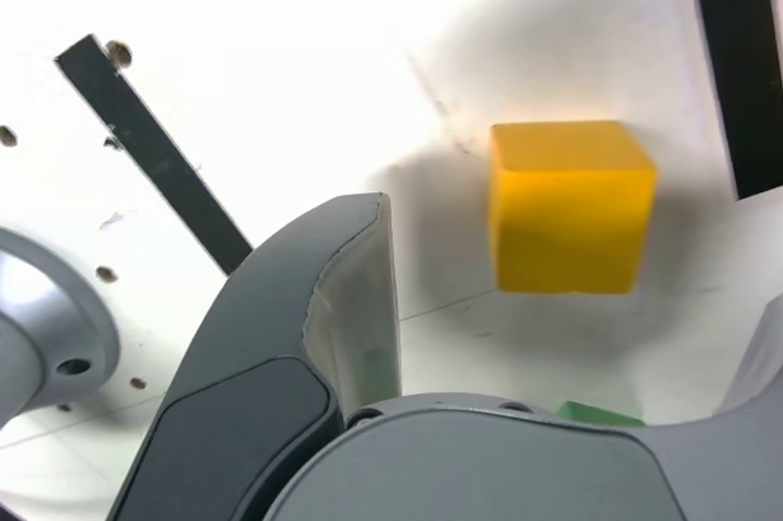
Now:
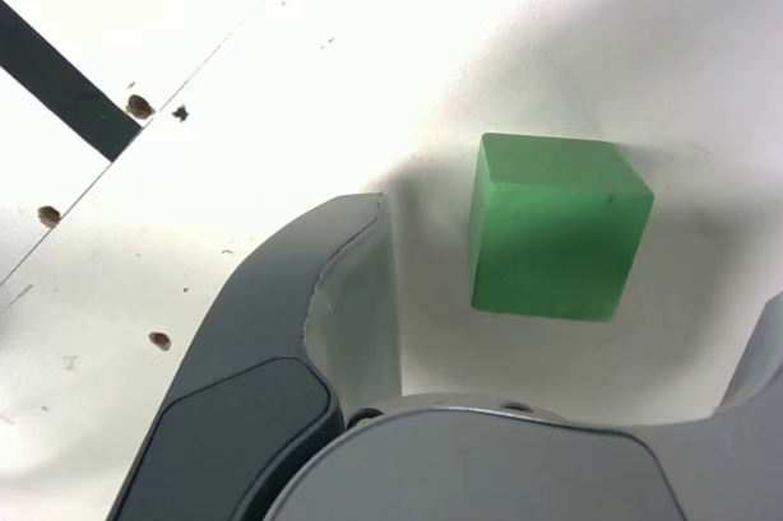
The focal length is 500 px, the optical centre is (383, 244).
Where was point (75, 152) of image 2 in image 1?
hidden
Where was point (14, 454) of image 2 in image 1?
[96, 497]
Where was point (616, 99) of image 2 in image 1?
[657, 404]
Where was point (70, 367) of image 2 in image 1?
hidden
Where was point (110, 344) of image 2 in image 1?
hidden
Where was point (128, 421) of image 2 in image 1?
hidden
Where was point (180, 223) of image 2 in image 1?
hidden
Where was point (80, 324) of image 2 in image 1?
hidden
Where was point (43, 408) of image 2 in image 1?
hidden
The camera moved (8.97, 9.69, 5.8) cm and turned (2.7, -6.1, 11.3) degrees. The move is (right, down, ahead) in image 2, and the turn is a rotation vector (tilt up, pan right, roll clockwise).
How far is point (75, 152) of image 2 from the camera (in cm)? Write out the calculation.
Match in image 1: hidden, so can't triangulate
Estimated depth ≈ 17.5 cm
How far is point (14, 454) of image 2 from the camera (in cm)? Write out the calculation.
Match in image 1: (96, 497)
Lens distortion: small
Corrected for the turn = (96, 497) rotated by (-2.7, 6.1, -11.3) degrees = (211, 560)
Disparity in x = 211 − 14 = 197 px
Pixels from centre = 211 − 383 = -172 px
Depth = (focal length × move right − pixels from centre × move ahead) / disparity = (500 × 8.97 − (-172) × 5.8) / 197 = (4485 − (-997.6)) / 197 = 5482.6 / 197 = 27.8 cm
